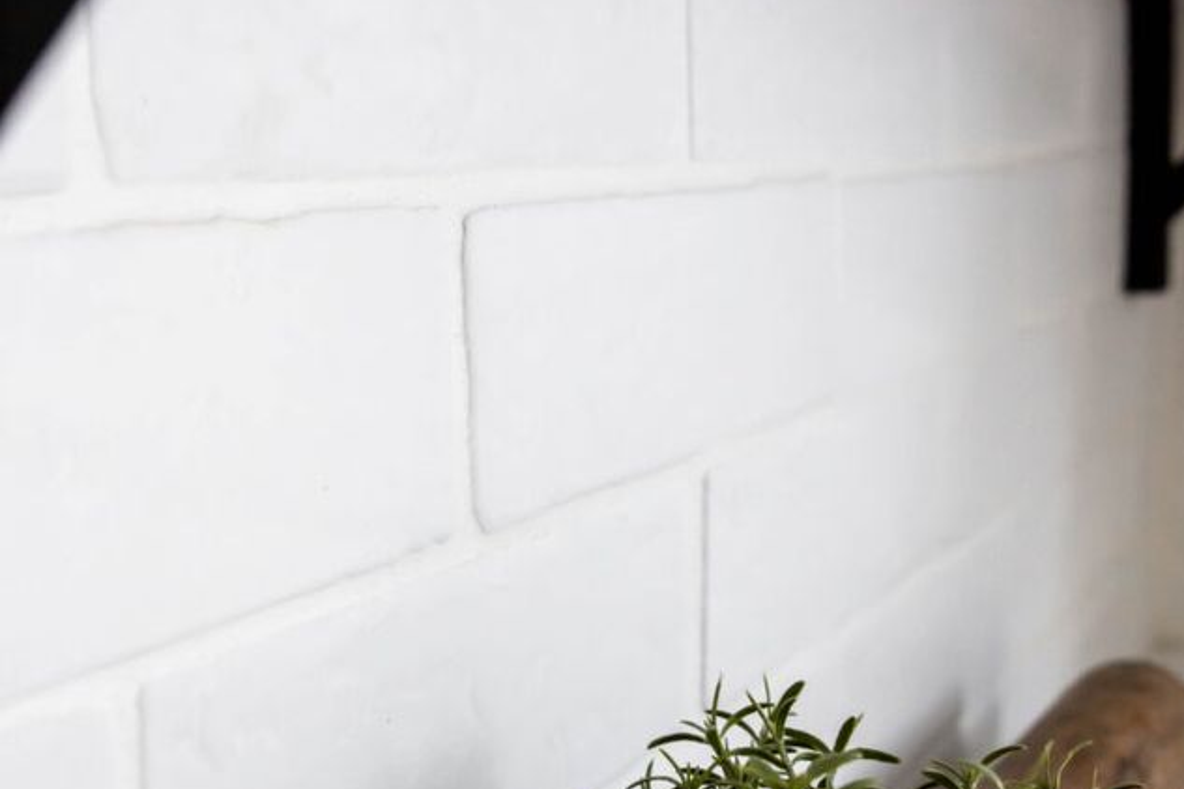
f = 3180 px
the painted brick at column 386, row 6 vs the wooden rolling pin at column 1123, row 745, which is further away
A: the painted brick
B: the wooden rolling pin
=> B
